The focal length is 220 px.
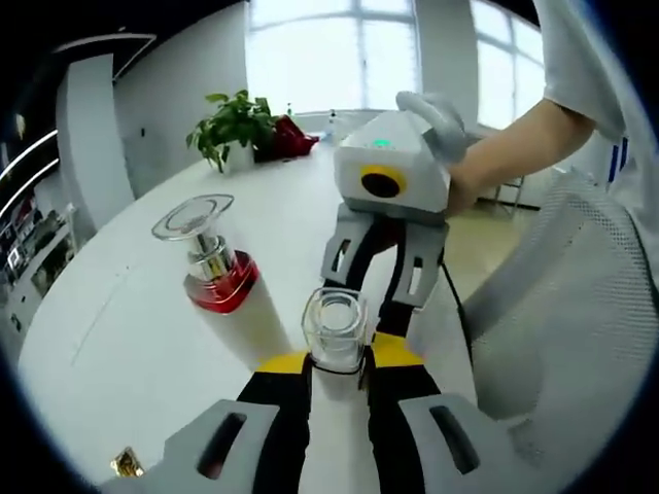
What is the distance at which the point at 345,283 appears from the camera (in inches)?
6.29

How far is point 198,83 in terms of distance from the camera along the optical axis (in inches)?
62.93

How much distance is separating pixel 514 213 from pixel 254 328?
2.919 meters

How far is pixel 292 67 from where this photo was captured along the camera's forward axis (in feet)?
5.336

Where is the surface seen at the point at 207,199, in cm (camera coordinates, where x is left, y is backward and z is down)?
(6.5, -9.7, -2.4)

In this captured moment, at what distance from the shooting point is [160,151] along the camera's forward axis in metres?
2.019

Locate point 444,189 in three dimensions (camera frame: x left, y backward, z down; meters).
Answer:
(-0.067, -0.118, -0.035)

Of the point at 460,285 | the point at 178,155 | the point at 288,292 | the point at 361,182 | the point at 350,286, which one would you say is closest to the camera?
the point at 361,182

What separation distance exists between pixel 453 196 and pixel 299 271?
0.217 meters

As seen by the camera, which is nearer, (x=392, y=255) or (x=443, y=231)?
(x=443, y=231)

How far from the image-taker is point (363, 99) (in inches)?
71.58

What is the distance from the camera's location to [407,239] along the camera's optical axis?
15.2 cm

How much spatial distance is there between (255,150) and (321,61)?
1619 millimetres

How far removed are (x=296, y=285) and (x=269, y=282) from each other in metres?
0.039

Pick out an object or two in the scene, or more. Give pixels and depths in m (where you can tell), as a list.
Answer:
- gold wrapper (128,463)
- potted plant (237,129): 0.639 m
- small bottle (337,329): 0.090 m
- tall white bottle (229,293): 0.098 m
- white table (103,340)
- grey mesh chair (561,329)

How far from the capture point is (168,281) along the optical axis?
11.29 inches

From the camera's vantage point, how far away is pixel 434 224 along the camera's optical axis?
5.79 inches

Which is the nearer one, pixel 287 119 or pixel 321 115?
pixel 287 119
